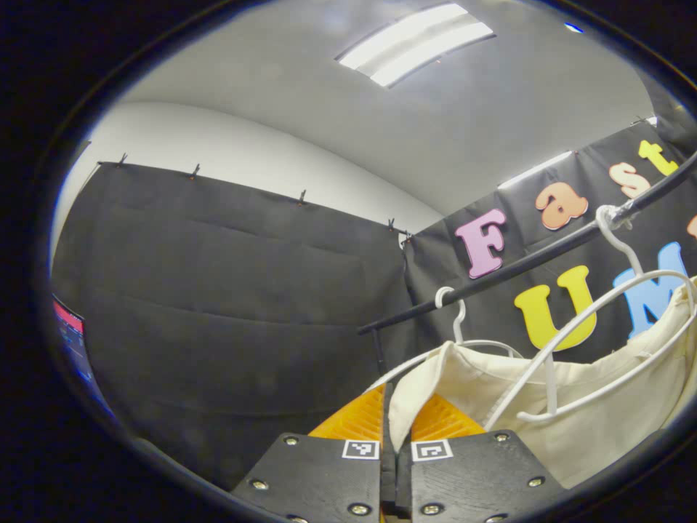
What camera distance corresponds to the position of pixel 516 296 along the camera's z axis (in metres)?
0.701

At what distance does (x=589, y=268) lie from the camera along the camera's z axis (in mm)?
463

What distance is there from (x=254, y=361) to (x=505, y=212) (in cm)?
122.9

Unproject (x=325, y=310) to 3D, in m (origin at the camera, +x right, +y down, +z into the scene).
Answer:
(-0.091, 0.213, 0.874)

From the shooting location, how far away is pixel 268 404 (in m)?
0.570

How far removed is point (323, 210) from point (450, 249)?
0.704m

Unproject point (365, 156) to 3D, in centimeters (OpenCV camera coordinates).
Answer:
(13.2, -126.5, 223.1)

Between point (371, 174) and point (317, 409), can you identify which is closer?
point (317, 409)

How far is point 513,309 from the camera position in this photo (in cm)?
69.2

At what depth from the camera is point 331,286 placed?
951 mm

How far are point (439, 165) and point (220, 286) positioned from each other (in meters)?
2.372

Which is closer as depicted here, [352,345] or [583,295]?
[583,295]

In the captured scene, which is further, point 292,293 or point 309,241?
point 309,241

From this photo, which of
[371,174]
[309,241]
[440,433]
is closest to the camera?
[440,433]

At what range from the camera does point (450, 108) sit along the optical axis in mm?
1588

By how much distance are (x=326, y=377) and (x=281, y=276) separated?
1.455ft

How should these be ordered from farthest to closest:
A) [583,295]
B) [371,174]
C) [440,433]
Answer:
[371,174]
[583,295]
[440,433]

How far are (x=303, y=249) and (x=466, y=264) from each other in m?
0.742

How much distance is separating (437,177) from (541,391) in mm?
2616

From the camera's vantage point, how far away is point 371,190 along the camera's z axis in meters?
2.032

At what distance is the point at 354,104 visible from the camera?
1.731 metres

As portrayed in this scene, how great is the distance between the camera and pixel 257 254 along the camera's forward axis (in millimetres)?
855

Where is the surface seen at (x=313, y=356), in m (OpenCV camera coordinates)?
(-0.133, 0.369, 0.739)
